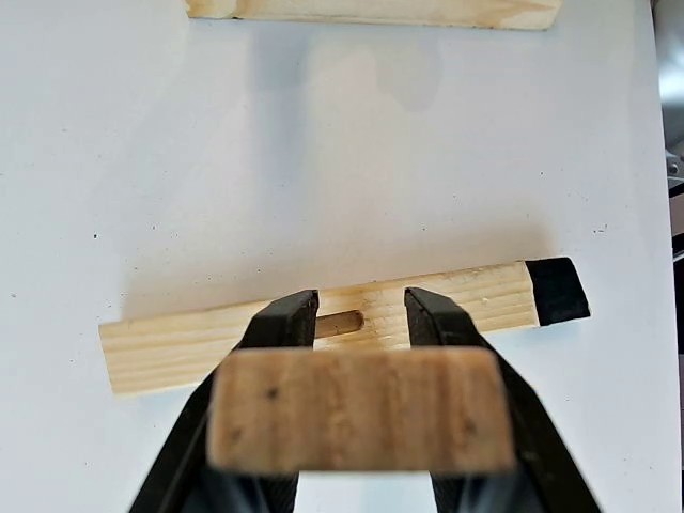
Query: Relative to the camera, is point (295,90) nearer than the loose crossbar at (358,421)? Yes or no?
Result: no
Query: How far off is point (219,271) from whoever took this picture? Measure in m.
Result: roughly 0.181 m
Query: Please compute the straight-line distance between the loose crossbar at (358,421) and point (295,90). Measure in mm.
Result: roughly 209 mm
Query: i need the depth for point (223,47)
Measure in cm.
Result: roughly 20.8 cm
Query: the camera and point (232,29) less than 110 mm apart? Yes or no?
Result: no
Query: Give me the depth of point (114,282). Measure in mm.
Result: roughly 180 mm
